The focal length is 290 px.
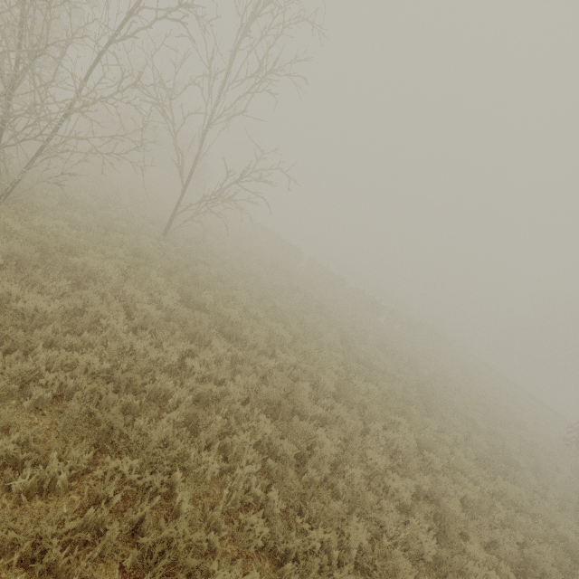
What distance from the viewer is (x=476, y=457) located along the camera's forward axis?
9992mm

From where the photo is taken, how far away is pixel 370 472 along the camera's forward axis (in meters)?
6.63

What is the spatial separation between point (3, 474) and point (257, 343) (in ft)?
20.3

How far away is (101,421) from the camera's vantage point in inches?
156

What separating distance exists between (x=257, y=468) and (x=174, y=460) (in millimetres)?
1314

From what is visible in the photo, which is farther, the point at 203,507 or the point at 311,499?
the point at 311,499

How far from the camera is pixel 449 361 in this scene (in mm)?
25031

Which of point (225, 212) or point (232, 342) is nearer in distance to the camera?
point (232, 342)

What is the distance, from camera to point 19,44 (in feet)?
22.8

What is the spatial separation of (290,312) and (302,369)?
4.60 metres

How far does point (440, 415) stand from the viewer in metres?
11.4

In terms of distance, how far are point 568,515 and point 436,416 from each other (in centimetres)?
468

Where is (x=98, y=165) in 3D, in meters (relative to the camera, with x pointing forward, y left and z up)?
(19.81, 13.09, 8.51)

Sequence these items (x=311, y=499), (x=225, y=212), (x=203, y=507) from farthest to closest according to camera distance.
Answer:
(x=225, y=212) > (x=311, y=499) > (x=203, y=507)

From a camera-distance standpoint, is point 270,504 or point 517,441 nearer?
point 270,504

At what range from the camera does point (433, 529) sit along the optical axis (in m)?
5.80

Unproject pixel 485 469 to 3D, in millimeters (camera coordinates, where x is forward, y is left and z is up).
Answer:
(10055, -6803, -6237)

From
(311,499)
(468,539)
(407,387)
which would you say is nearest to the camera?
(311,499)

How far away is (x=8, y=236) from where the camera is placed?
22.0 feet

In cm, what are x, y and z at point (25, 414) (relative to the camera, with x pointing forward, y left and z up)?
(403, 367, -174)

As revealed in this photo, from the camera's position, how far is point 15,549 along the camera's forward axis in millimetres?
2766

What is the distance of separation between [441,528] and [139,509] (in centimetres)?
596
